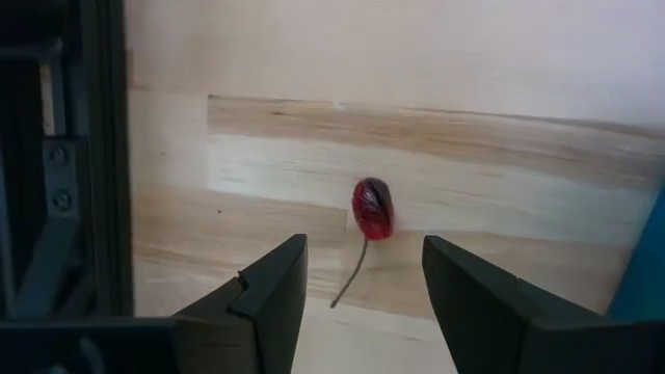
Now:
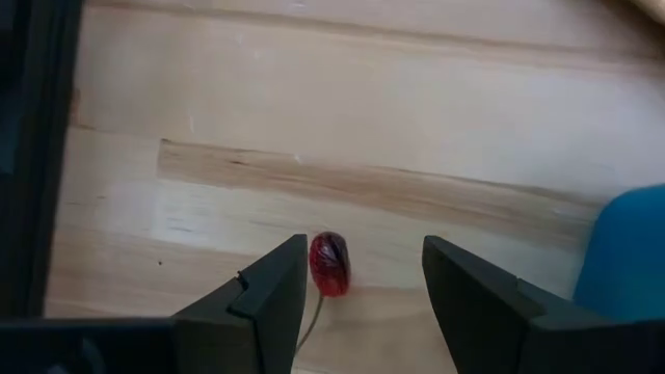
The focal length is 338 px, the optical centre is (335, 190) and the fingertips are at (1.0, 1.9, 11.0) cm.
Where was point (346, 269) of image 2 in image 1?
[389, 214]
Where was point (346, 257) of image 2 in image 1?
[389, 202]
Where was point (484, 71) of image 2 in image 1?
out of view
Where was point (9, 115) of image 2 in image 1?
[79, 83]
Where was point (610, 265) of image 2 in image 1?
out of view
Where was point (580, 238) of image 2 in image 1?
[653, 177]
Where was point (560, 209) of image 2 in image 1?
[632, 146]
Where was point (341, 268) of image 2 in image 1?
[384, 214]
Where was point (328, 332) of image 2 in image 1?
[375, 274]
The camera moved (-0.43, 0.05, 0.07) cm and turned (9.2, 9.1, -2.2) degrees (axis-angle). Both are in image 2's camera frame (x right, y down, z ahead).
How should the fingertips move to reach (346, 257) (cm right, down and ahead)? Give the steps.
Same point in image 1: (389, 202)
Lens distortion: small
With the camera's turn undone = (389, 202) rotated by (-9.2, -9.1, 2.2) degrees = (334, 258)
Disparity in x = 334 - 346 = -12 px
Pixels from centre = 334 - 335 = -1 px
Depth = (focal length * move right - pixels from centre * move ahead) / disparity = (338 * (-0.43) - (-1) * 0.07) / (-12) = (-145.34 - (-0.07)) / (-12) = -145.27 / (-12) = 12.1 cm
Right of the camera = (x - centre x) * depth / focal length = (346 - 335) * 12.1 / 338 = 0.4 cm
Down from the camera = (y - centre y) * depth / focal length = (257 - 190) * 12.1 / 338 = 2.4 cm
From the fingertips = (right, down, depth) - fingertips = (0.4, 2.4, 12.1) - (1.0, 1.9, 11.0) = (-0.6, 0.5, 1.1) cm
Between the fingers? maybe
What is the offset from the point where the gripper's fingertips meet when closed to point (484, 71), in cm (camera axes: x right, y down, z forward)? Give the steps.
Same point in image 1: out of view, so can't triangulate
Depth: about 13.4 cm
Right of the camera = (x - centre x) * depth / focal length = (484 - 335) * 13.4 / 338 = 5.9 cm
Down from the camera = (y - centre y) * depth / focal length = (71 - 190) * 13.4 / 338 = -4.7 cm
From the fingertips = (right, down, depth) - fingertips = (5.9, -4.7, 13.4) - (1.0, 1.9, 11.0) = (4.9, -6.6, 2.4) cm
Between the fingers? no
